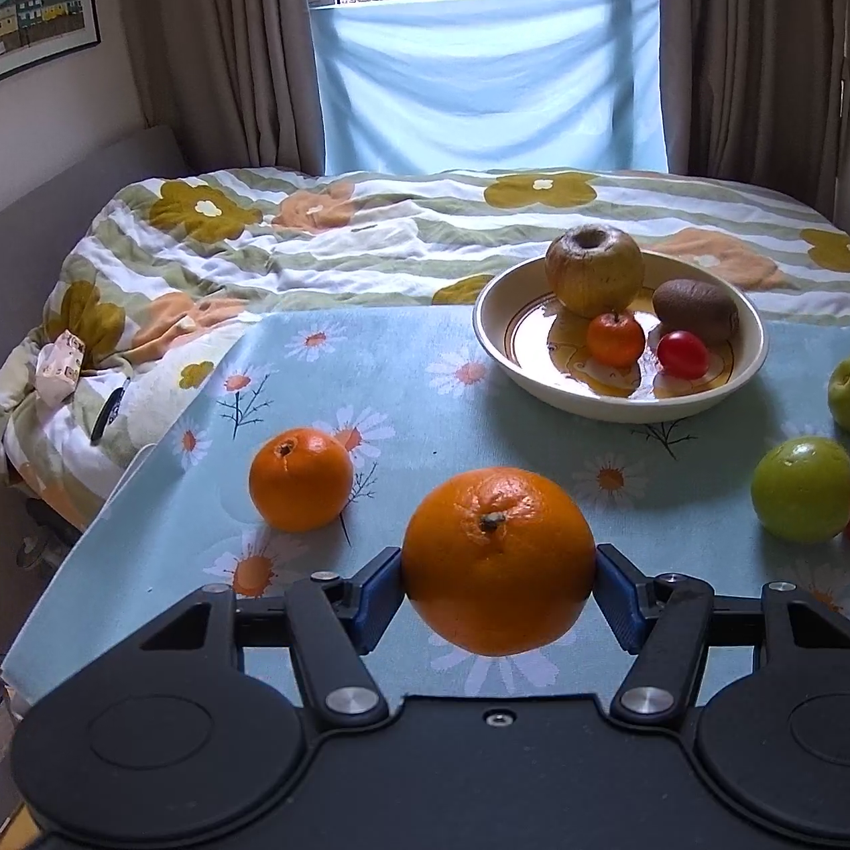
Suppose the image is rotated 180 degrees. Which of the large orange seen at (x=498, y=548) or the small red tomato seen at (x=680, y=352) would end up nearer the bottom edge?
[A] the large orange
[B] the small red tomato
B
Which fits the blank to make this false, closer to or farther from: 'the large orange seen at (x=498, y=548) is ___ the camera than the small red tomato seen at (x=680, y=352)'?
[A] closer to
[B] farther from
B
For someone standing across from the camera and looking straight back at it, is the small red tomato seen at (x=680, y=352) to the left or right of the large orange seen at (x=498, y=548)?
[A] right
[B] left
B
If the camera image were flipped horizontally, on which side of the small red tomato seen at (x=680, y=352) would the large orange seen at (x=498, y=548) appear, left or right?
[A] left
[B] right
B
Flicking between left and right images of a stereo camera here, which would appear to jump less: the small red tomato seen at (x=680, y=352) or the large orange seen at (x=498, y=548)?
[A] the large orange
[B] the small red tomato
B
Reading the image from its top edge downward, does the brown kiwi seen at (x=684, y=304) come after the large orange seen at (x=498, y=548)?
[A] yes
[B] no
B
